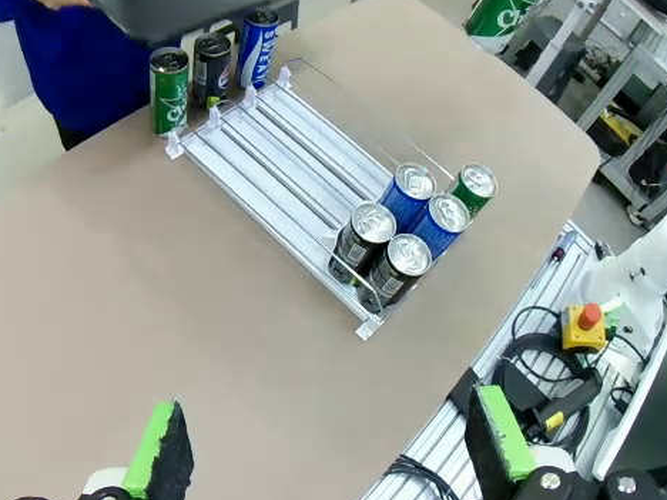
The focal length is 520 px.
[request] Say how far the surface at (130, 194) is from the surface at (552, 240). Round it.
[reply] 66 cm
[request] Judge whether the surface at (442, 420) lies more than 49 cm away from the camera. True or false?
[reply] true
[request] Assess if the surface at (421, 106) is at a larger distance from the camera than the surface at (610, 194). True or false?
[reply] false
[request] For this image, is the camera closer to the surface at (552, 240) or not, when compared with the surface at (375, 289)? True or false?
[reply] false
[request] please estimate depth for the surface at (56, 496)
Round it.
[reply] 45 cm
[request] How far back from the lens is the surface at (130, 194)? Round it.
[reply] 65 cm
